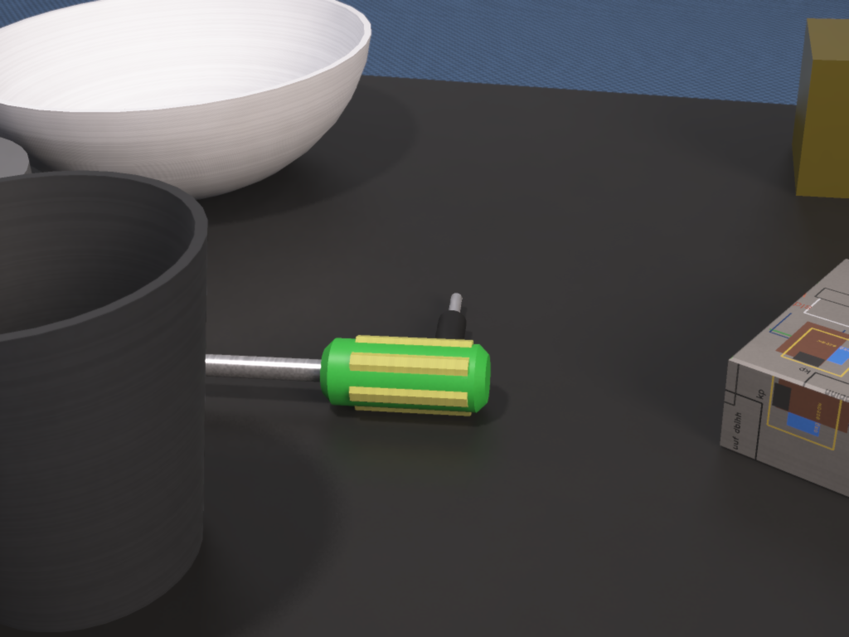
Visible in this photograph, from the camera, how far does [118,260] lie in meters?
0.32

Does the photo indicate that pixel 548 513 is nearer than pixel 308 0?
Yes

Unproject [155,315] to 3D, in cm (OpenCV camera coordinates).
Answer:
(-5.9, -0.1, 25.6)

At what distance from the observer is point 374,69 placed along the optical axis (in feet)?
8.75

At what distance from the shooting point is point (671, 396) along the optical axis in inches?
14.56

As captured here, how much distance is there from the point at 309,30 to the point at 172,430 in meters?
0.35

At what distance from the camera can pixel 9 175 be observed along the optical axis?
1.397 feet

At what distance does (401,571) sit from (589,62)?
245.2cm

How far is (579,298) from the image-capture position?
0.43 m

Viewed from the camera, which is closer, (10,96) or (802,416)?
(802,416)

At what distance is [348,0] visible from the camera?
10.486ft

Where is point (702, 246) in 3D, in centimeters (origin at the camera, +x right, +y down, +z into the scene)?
(10.8, -2.8, 45.8)

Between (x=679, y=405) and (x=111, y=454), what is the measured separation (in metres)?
0.18

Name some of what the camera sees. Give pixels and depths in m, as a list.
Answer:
- screwdriver [380,373]: 0.357 m

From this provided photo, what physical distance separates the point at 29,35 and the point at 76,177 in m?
0.29

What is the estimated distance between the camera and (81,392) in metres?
0.25

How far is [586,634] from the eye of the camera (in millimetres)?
283

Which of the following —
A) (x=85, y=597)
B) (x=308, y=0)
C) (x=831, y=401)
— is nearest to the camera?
(x=85, y=597)
